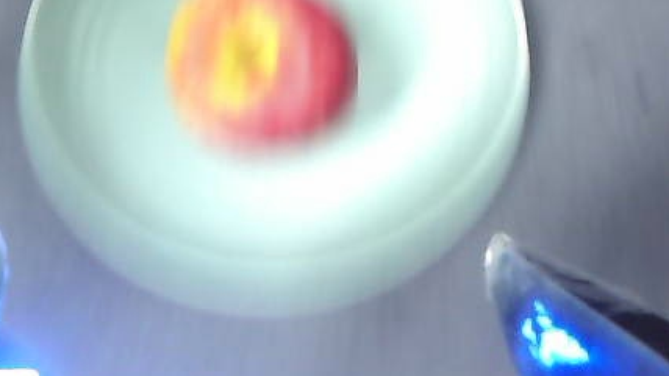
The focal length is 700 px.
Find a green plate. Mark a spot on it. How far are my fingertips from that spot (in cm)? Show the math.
Where the fingertips would meet: at (251, 255), depth ≈ 13.4 cm
Green plate: at (313, 227), depth ≈ 29.0 cm
Ahead = object depth − fingertip depth = 29.0 − 13.4 = 15.6 cm
Right of the fingertips ≈ 2.5 cm
Down from the fingertips ≈ 1.9 cm
Straight-line distance = √(ahead² + right² + down²) = √(15.6² + 2.5² + 1.9²) = 15.9 cm
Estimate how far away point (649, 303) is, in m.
0.271
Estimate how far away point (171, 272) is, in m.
0.292
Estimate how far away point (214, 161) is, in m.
0.300
